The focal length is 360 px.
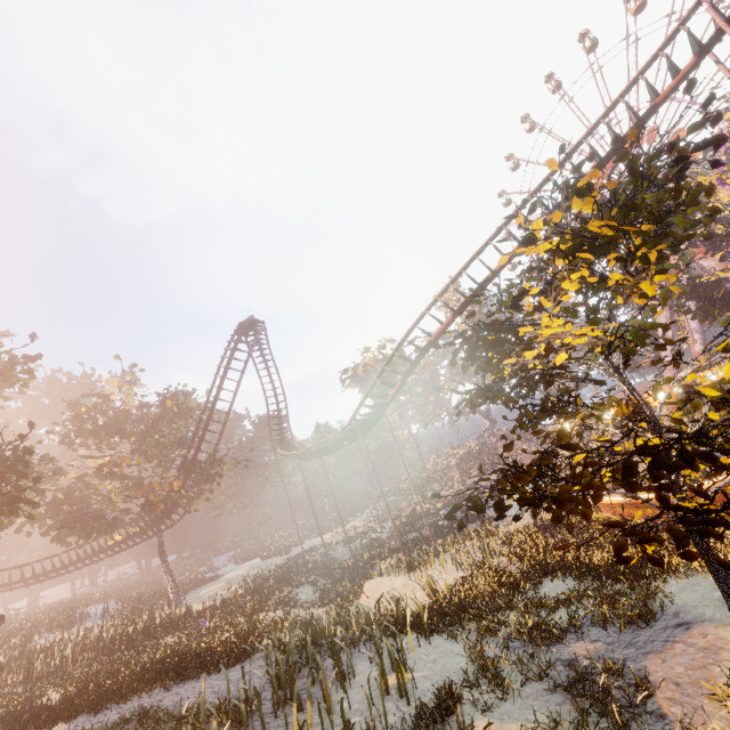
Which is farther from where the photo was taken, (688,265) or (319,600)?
(319,600)

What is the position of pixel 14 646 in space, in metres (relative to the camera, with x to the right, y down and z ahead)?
(-20.54, 16.47, 21.38)

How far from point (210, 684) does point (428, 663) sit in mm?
7193

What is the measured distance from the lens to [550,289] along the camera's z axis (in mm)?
4992

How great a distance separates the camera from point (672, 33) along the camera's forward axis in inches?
545

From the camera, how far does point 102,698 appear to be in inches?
469

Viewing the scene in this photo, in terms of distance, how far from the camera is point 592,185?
15.9 feet

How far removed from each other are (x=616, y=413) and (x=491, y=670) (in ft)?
18.5

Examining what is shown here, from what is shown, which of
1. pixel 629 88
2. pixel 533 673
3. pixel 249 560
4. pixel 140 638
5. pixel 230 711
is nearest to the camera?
pixel 533 673

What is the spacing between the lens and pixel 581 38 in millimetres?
47562

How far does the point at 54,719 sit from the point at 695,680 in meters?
16.3

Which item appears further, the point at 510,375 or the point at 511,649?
the point at 511,649

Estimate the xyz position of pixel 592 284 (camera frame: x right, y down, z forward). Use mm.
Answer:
(2991, -1057, 4797)

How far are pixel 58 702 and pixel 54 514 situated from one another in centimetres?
2019

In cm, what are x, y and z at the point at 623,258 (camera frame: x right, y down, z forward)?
(333, -138, 471)

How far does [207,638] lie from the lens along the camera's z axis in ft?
59.9

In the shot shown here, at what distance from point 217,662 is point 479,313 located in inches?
2611

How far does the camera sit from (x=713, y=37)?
44.9 feet

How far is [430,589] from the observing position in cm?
1488

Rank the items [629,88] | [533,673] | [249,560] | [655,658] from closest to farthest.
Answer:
1. [655,658]
2. [533,673]
3. [629,88]
4. [249,560]

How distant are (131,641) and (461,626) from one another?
20938 mm

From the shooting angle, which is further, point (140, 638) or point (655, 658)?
point (140, 638)

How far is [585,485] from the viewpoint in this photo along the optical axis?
4.49 meters
